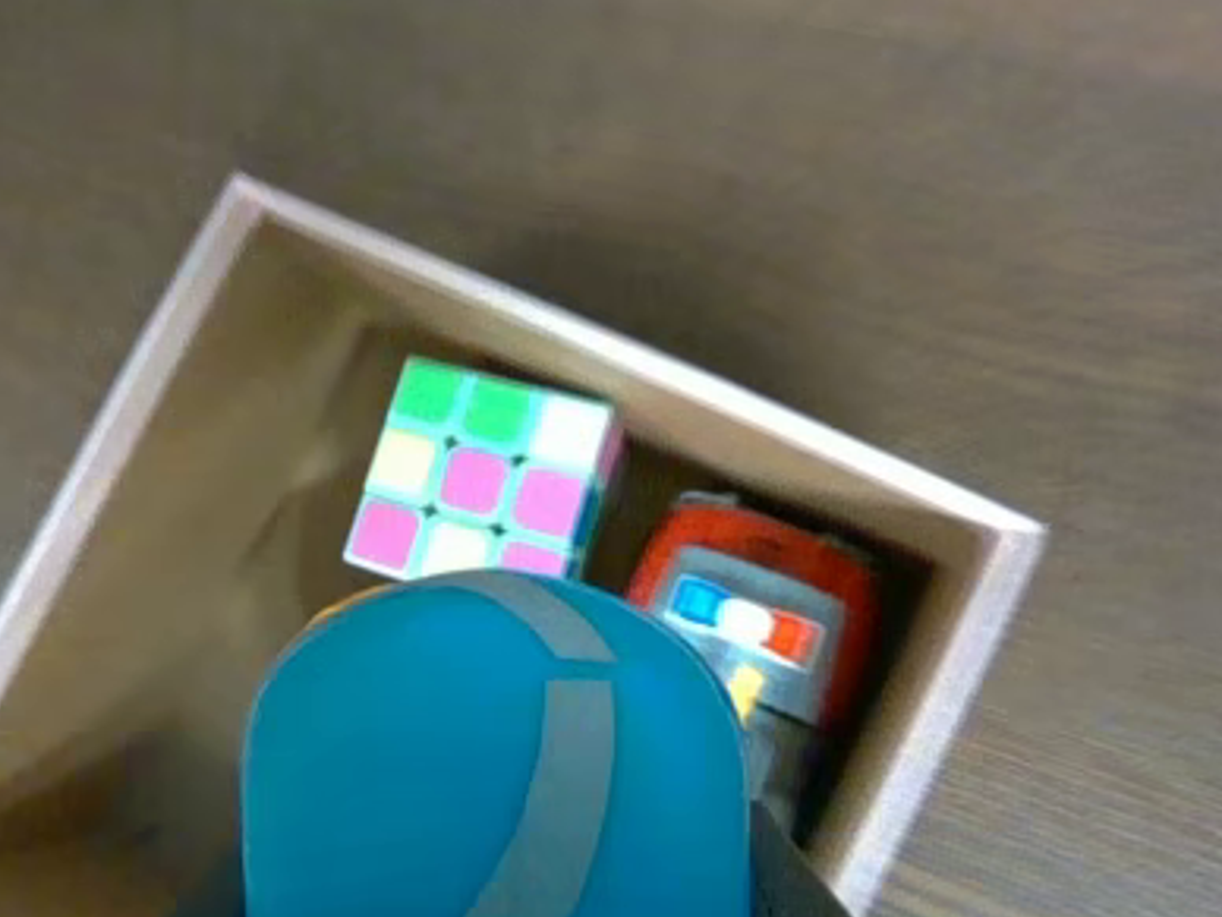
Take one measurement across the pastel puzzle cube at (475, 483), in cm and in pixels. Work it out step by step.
Actual size ≈ 6.0 cm
Edge pixels: (376, 454), (593, 518)
Size in pixels = sqrt((593 - 376)^2 + (518 - 454)^2) = 226 px
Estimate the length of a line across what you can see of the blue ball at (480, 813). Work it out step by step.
Actual size ≈ 3.8 cm
Edge pixels: (244, 813), (744, 813)
Size in pixels = 744 - 244 = 500 px
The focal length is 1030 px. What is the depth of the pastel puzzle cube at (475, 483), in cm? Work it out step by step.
Depth = focal length * actual size / size in pixels = 1030 * 6.0 / 226 = 27.3 cm
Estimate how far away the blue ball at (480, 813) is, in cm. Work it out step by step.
Depth = focal length * actual size / size in pixels = 1030 * 3.8 / 500 = 7.8 cm
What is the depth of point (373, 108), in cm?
35.9
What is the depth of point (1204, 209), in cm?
28.9
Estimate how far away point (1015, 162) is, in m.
0.304
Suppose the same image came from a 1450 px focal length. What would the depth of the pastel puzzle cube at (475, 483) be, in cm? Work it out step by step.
Depth = focal length * actual size / size in pixels = 1450 * 6.0 / 226 = 38.5 cm
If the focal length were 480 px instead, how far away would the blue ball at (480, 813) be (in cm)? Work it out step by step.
Depth = focal length * actual size / size in pixels = 480 * 3.8 / 500 = 3.6 cm
